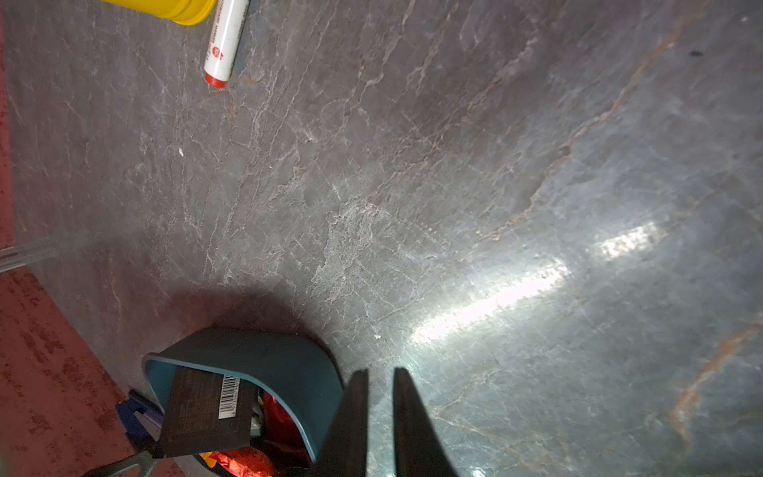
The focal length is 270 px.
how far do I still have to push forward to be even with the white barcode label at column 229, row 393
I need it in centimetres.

Roughly 11.6 centimetres ahead of the tips.

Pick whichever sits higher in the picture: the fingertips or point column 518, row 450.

In the picture, the fingertips appear higher than point column 518, row 450.

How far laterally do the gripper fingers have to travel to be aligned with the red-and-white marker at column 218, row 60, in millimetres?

114 millimetres to the left to line up with the red-and-white marker at column 218, row 60.

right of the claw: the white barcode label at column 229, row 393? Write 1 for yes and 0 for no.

0

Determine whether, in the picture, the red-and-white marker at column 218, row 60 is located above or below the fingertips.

In the picture, the red-and-white marker at column 218, row 60 is above the fingertips.

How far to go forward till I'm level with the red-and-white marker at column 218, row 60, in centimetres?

Close to 15.7 centimetres.

